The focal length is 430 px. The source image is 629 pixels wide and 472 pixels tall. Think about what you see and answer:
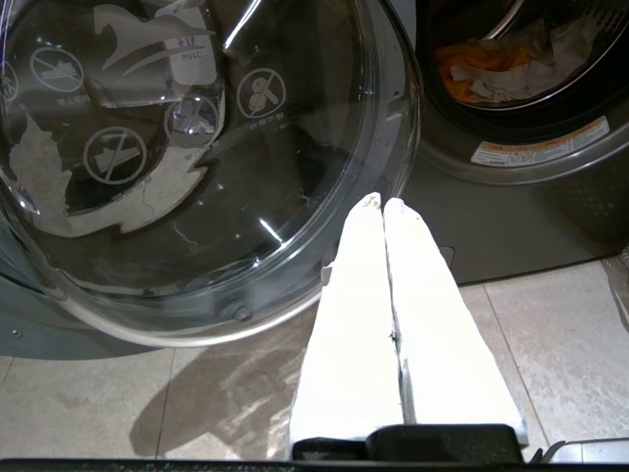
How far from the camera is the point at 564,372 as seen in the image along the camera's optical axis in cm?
76.1

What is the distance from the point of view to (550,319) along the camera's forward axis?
83.7 centimetres

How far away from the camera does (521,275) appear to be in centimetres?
91.6

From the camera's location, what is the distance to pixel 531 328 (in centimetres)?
82.9

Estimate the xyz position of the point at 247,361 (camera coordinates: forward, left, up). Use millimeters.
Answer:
(852, 132, -248)

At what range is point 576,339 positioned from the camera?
800mm

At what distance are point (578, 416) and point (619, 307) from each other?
27.1 cm

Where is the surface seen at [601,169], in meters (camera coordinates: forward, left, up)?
(0.722, -0.506, 0.118)

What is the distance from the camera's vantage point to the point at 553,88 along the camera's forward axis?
2.539 feet

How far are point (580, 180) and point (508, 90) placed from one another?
27.9cm

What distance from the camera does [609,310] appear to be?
2.733ft

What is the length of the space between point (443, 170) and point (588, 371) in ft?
1.555

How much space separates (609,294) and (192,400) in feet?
2.849

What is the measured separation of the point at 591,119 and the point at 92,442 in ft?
3.386

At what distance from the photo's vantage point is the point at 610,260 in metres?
0.912

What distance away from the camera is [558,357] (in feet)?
2.566

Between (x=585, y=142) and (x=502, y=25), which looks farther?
(x=502, y=25)

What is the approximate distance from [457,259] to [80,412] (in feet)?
2.546

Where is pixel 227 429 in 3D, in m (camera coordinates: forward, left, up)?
(0.765, 0.155, -0.344)

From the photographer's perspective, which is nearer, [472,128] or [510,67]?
[472,128]
